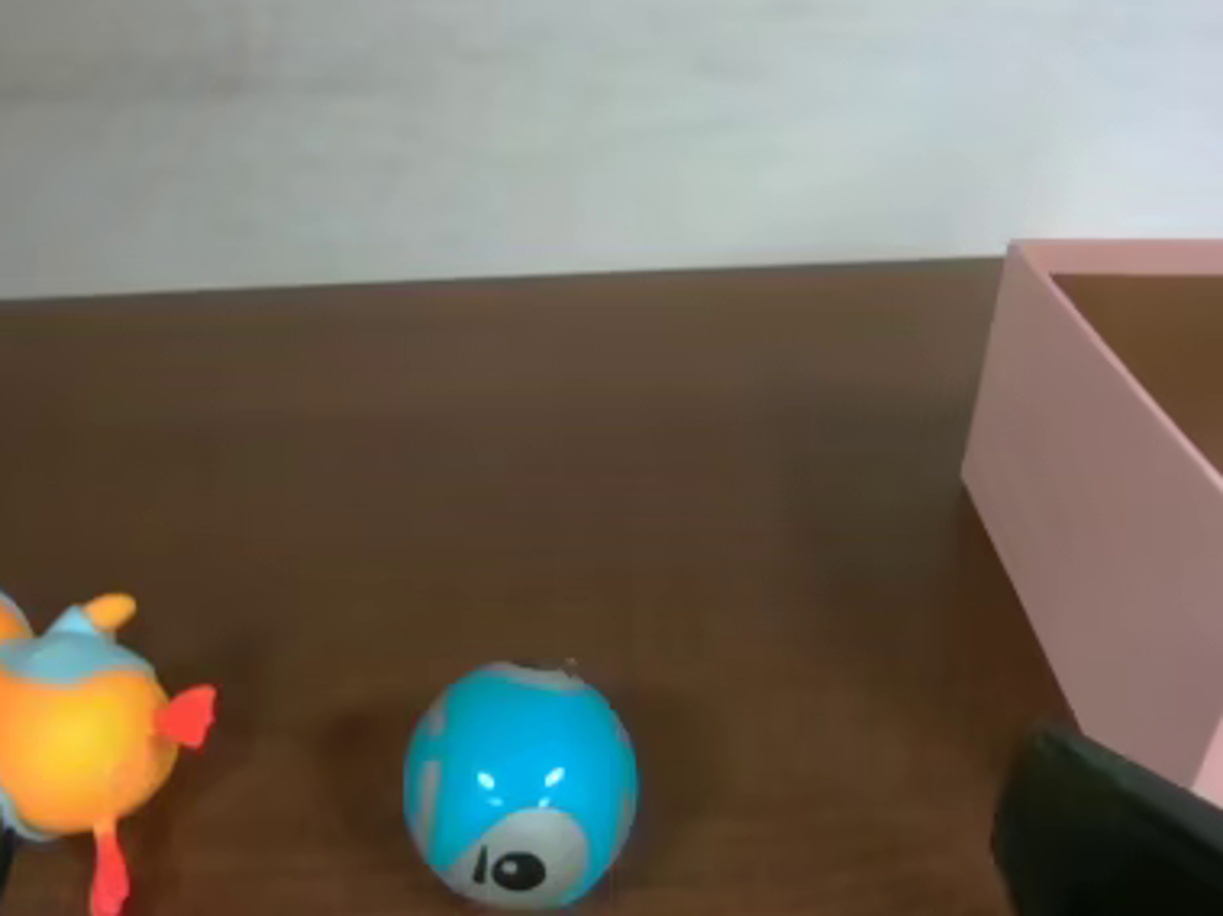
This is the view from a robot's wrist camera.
Tapping the ball on its right side as the camera sees it: will that move the ball away from the orange toy?
=> no
If the ball and the orange toy traded places in a tray, with the ball moving to where the orange toy is, which way in the image would the ball move, right or left?
=> left
